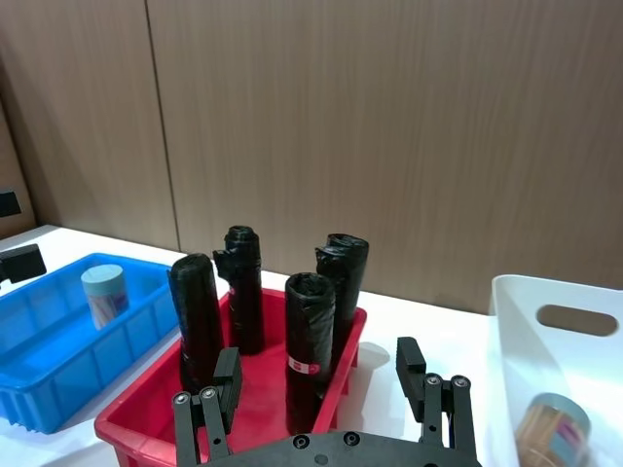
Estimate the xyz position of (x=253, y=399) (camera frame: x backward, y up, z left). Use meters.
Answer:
(-0.410, -0.178, 0.060)

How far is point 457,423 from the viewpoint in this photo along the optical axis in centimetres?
12.0

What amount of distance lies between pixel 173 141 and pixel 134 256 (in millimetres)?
239

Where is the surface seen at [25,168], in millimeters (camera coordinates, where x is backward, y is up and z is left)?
(-834, 143, 623)

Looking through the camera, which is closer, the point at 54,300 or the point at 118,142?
the point at 54,300

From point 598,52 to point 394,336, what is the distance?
0.405 meters

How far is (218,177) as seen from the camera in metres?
0.657

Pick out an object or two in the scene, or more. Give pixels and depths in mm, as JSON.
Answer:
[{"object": "jar", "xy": [103, 295], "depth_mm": 483}]

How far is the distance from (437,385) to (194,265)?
0.260 m

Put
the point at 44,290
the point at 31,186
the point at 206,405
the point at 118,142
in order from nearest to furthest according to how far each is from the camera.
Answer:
1. the point at 206,405
2. the point at 44,290
3. the point at 118,142
4. the point at 31,186

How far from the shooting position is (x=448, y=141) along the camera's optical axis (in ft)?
1.641

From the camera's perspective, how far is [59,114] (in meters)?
0.740

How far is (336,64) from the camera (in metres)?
0.522

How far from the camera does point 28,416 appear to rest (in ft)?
1.168

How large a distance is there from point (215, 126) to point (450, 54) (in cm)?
36.5

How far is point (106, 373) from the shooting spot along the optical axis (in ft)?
1.378

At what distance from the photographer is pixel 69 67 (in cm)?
69.0
